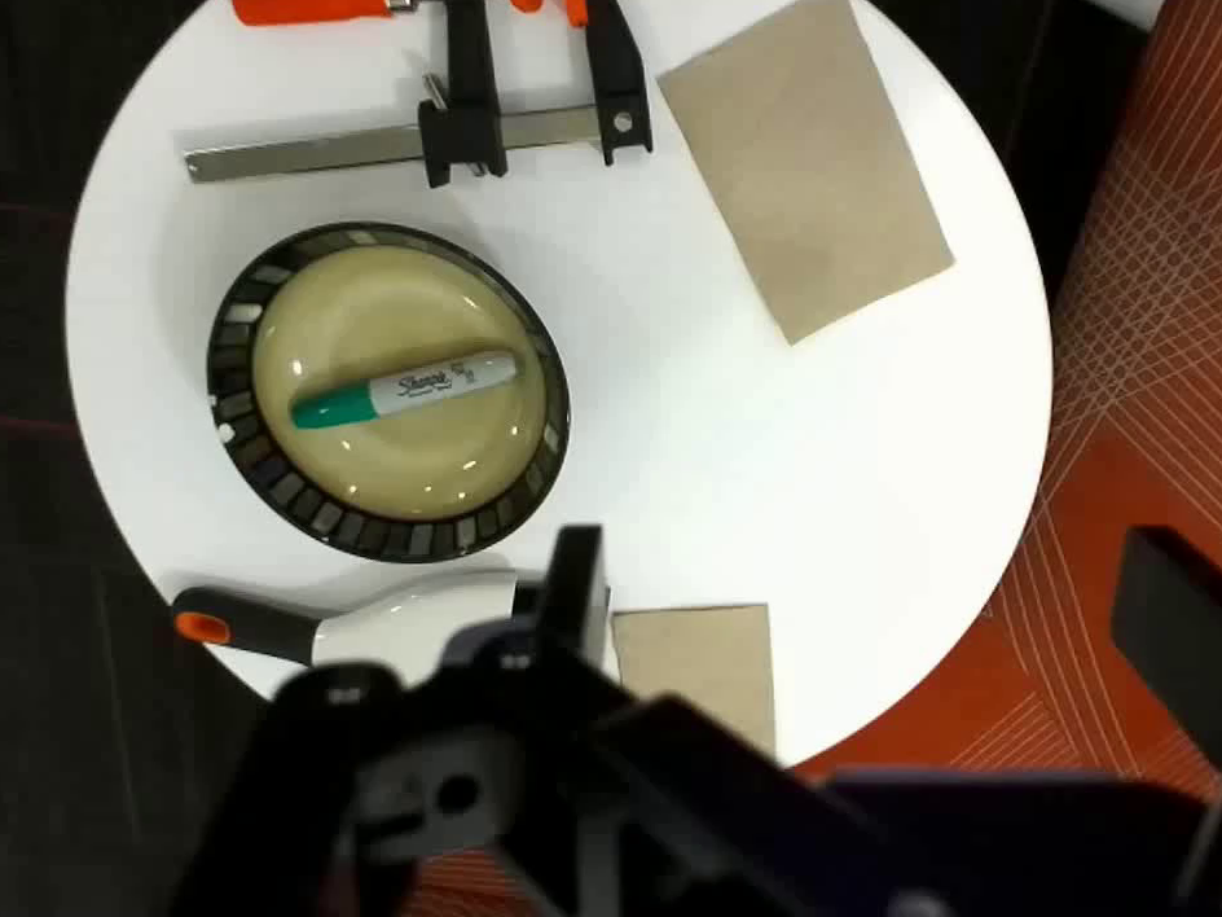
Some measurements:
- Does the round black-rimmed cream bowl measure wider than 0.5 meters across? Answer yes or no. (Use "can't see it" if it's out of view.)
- No
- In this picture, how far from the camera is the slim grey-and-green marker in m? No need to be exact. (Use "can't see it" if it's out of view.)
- 0.55 meters
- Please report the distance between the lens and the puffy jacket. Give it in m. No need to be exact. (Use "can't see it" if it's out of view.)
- can't see it
